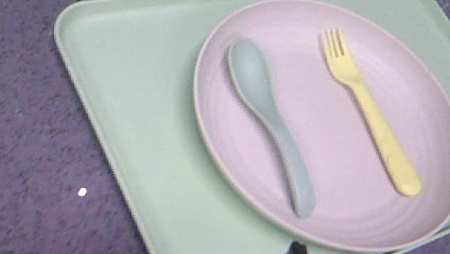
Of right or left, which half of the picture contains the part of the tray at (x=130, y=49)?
Left
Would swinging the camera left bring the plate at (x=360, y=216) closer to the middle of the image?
No
